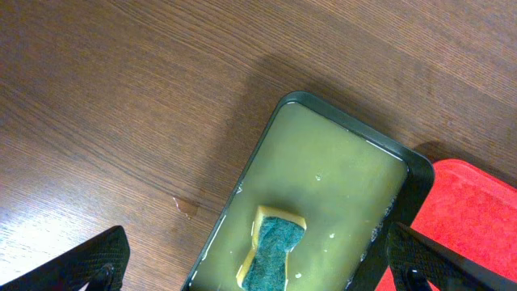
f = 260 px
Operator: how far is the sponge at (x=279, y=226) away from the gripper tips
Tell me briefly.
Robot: Measured from the fingertips, the sponge at (x=279, y=226) is 19.7 cm away.
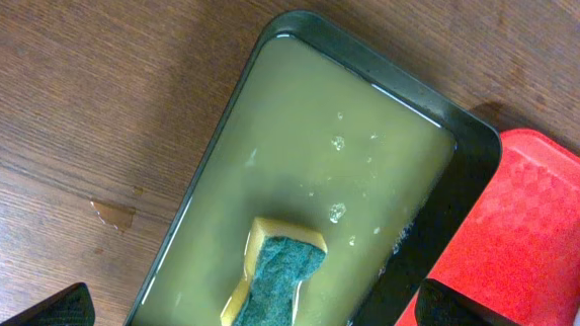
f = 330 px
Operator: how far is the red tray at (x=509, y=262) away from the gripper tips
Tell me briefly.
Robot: Measured from the fingertips, the red tray at (x=509, y=262) is 32.0 cm away.
